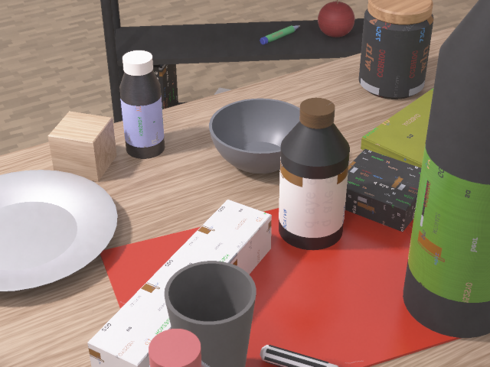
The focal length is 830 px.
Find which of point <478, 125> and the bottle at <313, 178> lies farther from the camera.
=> the bottle at <313, 178>
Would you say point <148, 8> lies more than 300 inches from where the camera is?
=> no
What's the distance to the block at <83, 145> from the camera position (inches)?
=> 32.8 inches
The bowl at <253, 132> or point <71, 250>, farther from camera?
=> the bowl at <253, 132>
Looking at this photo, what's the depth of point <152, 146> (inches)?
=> 34.9 inches
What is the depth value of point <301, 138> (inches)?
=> 28.1 inches
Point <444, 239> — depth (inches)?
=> 24.8 inches
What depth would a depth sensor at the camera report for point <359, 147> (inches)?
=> 35.7 inches
